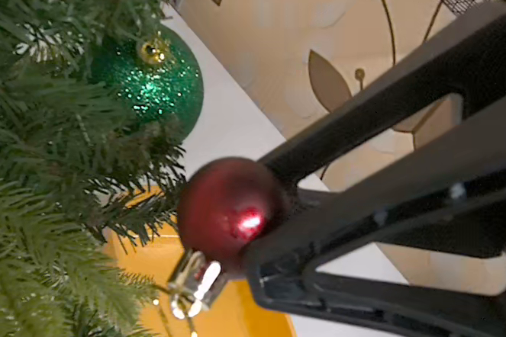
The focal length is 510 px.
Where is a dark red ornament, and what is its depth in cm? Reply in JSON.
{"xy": [235, 200], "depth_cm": 12.0}
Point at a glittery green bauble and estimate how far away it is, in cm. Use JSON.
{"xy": [149, 67], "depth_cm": 20.9}
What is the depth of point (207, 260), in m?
0.123
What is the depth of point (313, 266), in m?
0.117
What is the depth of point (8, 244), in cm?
16.6
